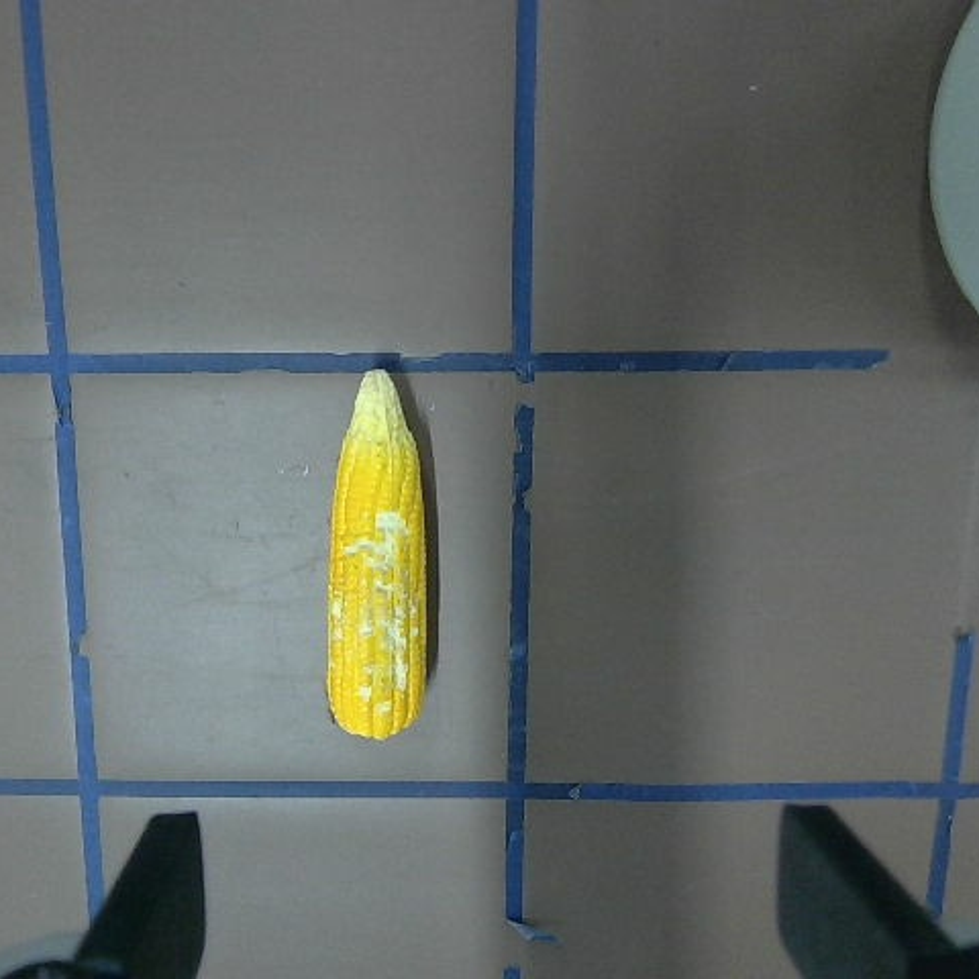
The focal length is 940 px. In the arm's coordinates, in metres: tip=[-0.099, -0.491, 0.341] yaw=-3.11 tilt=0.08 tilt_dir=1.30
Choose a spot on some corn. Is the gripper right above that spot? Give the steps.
Corn: at (378, 531)
Where the gripper would land: (448, 486)
Gap right in the picture ≈ -0.034 m
Gap up in the picture ≈ -0.015 m
Picture right, in the arm's axes = (cos(yaw), sin(yaw)) = (cos(-3.11), sin(-3.11)) = (-1.000, -0.032)
Picture up, in the arm's axes = (-sin(yaw), cos(yaw)) = (0.032, -1.000)
Move = gap right × picture right + gap up × picture up = -0.034 × (-1.000, -0.032) + (-0.015) × (0.032, -1.000) = (0.034, 0.016) m
Goal = tip + move = (-0.099, -0.491) + (0.034, 0.016) = (-0.065, -0.475) m
Distance to move = √(0.034² + 0.016²) = 0.038 m
Lined up (within 0.02 m)? 0.038 ≥ 0.02, so no
